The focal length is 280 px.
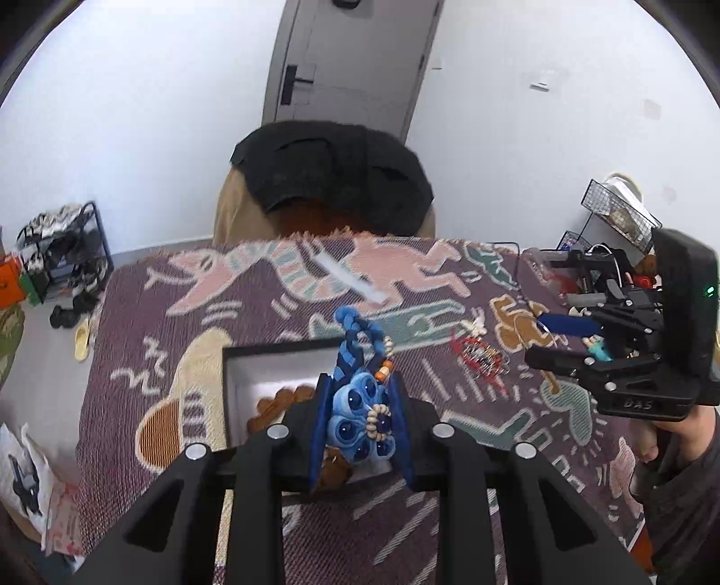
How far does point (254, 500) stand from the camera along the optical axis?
4.9 cm

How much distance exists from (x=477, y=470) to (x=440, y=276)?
0.403m

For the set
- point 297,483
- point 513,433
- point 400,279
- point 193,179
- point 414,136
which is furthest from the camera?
point 414,136

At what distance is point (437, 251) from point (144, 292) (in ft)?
1.510

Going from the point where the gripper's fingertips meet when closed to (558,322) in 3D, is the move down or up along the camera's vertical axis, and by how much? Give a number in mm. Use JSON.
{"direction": "up", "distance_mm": 22}

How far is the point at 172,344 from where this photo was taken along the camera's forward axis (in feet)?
0.792

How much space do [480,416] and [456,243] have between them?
0.342 meters

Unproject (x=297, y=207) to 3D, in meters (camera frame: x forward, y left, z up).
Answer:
(0.514, 0.125, 0.200)

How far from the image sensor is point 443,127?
1.216 meters

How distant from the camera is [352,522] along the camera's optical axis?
0.540ft

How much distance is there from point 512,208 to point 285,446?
1.212m

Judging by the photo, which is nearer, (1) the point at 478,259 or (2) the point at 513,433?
(2) the point at 513,433

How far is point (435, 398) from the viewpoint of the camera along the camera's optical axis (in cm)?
26.6

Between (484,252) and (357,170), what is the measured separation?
325 mm

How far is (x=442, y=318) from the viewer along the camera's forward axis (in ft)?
1.186

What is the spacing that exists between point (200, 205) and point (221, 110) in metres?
0.581

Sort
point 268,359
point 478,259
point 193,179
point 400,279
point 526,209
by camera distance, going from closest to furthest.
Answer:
point 268,359 → point 400,279 → point 478,259 → point 526,209 → point 193,179

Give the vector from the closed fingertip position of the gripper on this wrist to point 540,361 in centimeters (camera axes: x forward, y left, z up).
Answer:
(3.5, -12.9, -0.3)

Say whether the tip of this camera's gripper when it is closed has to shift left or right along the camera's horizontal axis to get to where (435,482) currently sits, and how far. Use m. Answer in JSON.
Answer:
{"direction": "right", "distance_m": 0.021}

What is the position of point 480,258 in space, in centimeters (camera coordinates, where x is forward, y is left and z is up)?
(49.8, -23.5, 9.7)

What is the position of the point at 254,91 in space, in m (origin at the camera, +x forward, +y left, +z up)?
(1.011, 0.543, 1.112)

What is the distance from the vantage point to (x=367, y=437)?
107mm

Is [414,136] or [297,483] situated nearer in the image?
[297,483]

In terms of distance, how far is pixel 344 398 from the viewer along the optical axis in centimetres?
10.6

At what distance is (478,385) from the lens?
0.946ft

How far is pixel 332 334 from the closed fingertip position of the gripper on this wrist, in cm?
17.4

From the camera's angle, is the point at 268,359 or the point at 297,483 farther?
the point at 268,359
